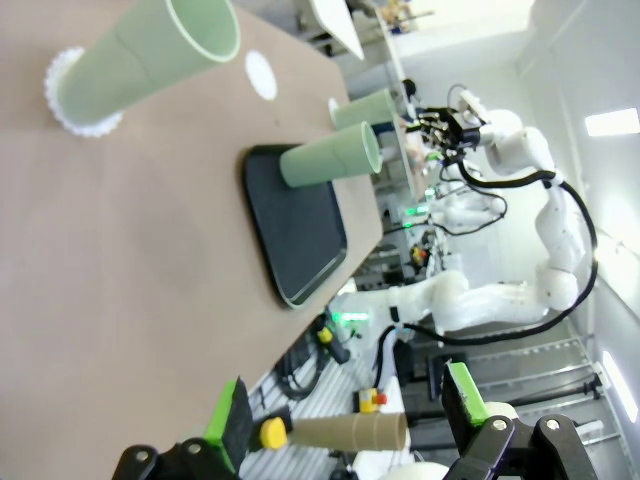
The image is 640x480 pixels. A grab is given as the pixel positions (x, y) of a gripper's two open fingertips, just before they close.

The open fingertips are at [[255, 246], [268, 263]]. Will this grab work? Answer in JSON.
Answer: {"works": false, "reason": "slips"}

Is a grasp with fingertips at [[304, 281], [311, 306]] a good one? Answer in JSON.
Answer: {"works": true}

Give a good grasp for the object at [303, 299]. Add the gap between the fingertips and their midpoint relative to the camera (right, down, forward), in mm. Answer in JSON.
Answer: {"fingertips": [[293, 293], [295, 313]], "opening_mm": 33, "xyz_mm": [-41, 91, 574]}

